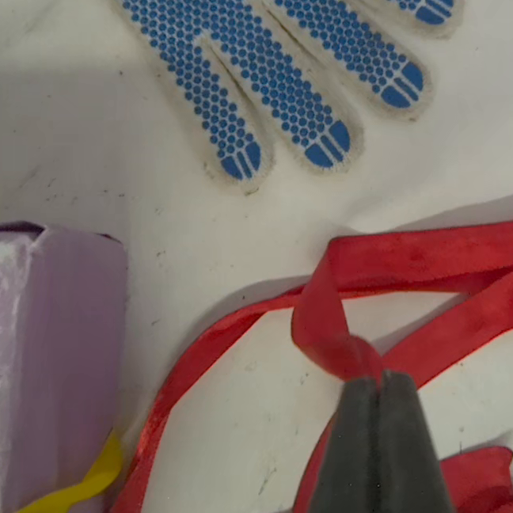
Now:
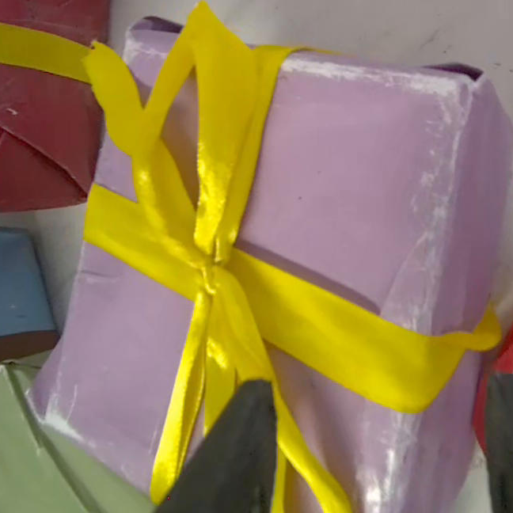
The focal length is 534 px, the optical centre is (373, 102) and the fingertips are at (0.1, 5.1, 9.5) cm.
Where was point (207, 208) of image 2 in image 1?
out of view
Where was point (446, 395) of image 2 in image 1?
out of view
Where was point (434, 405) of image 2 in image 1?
out of view
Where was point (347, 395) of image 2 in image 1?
out of view
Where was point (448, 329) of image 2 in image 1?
[33, 497]
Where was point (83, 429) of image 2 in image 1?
out of view
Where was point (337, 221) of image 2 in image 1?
out of view
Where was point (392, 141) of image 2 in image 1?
out of view
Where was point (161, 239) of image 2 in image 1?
out of view
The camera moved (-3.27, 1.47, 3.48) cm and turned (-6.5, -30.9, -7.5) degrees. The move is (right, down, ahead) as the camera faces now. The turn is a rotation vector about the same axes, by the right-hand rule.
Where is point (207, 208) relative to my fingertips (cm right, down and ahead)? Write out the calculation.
In image 1: out of view, so can't triangulate
Estimated depth ≈ 15.5 cm
Right of the camera ≈ -4.8 cm
Down from the camera ≈ 2.9 cm
From the fingertips = (right, down, depth) - fingertips = (-4.8, 2.9, 15.5) - (0.1, 5.1, 9.5) = (-4.9, -2.2, 6.0) cm
Is that point where the fingertips would close? no
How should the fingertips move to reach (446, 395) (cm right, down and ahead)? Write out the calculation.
In image 1: out of view, so can't triangulate
Estimated depth ≈ 15.2 cm
Right of the camera ≈ 2.1 cm
Down from the camera ≈ 7.8 cm
From the fingertips = (right, down, depth) - fingertips = (2.1, 7.8, 15.2) - (0.1, 5.1, 9.5) = (2.0, 2.7, 5.7) cm
Is that point where the fingertips would close? no
